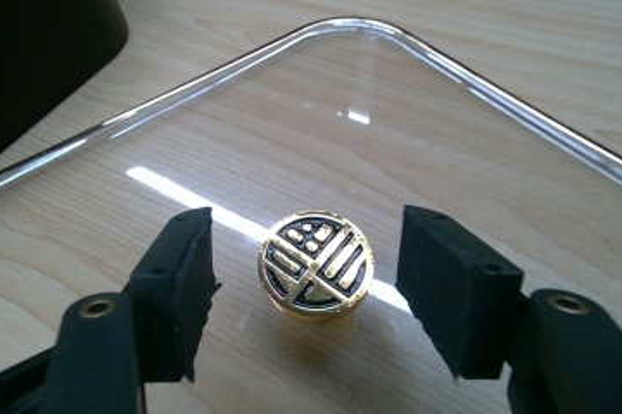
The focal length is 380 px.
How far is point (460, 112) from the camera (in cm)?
17.2
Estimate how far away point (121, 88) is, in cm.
20.6
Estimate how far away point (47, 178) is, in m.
0.174
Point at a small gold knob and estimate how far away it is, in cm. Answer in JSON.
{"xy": [317, 254], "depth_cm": 10.9}
